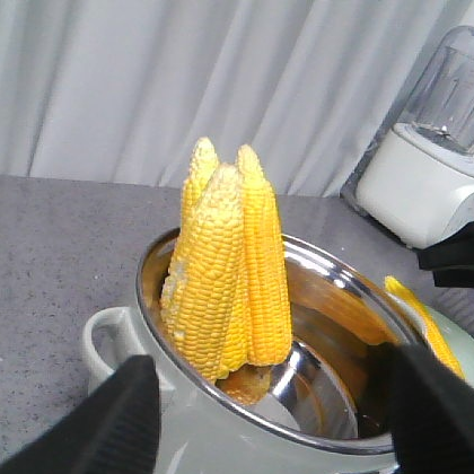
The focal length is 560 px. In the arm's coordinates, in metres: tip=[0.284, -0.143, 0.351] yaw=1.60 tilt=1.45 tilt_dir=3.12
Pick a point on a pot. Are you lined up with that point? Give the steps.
Pot: at (299, 465)
Spot straight below the gripper: below the image
Error right in the image ≈ 0.087 m
Error up in the image ≈ 0.127 m
Image right, in the arm's axes = (cos(yaw), sin(yaw)) = (cos(1.60), sin(1.60)) = (-0.029, 1.000)
Image up, in the arm's axes = (-sin(yaw), cos(yaw)) = (-1.000, -0.029)
Move = error right × image right + error up × image up = 0.087 × (-0.029, 1.000) + 0.127 × (-1.000, -0.029) = (-0.130, 0.083) m
New position = tip + move = (0.284, -0.143) + (-0.130, 0.083) = (0.154, -0.060) m
Length of the move = √((-0.130)² + 0.083²) = 0.154 m
Lined up (within 0.02 m)? 0.154 ≥ 0.02, so no
